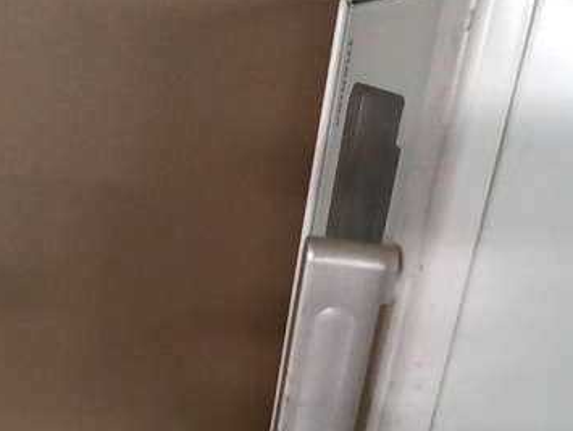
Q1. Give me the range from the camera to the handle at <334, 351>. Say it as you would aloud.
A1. eighteen centimetres

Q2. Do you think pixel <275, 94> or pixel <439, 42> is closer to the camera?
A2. pixel <439, 42>

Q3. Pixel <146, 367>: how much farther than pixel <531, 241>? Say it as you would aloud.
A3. twenty-two centimetres

